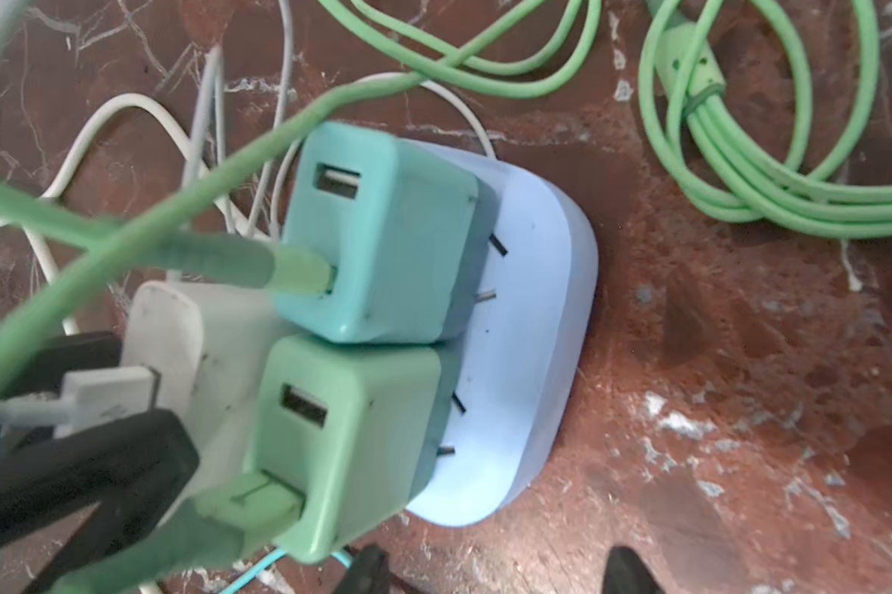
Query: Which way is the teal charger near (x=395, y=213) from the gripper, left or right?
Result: left
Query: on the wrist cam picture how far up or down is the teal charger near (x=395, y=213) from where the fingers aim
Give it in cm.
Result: up by 5.2
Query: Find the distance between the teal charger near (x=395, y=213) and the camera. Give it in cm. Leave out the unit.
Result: 10.2
